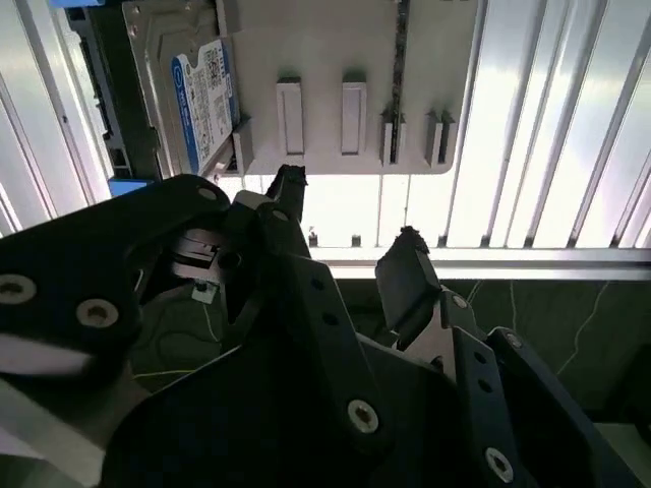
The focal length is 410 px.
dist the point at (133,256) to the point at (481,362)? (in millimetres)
78 mm.

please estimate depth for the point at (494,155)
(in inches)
12.9 in.

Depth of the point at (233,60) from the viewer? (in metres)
0.287 m.

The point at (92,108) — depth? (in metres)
0.318 m.

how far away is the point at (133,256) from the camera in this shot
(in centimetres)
7.7 cm.

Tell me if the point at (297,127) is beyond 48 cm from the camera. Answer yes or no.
No.

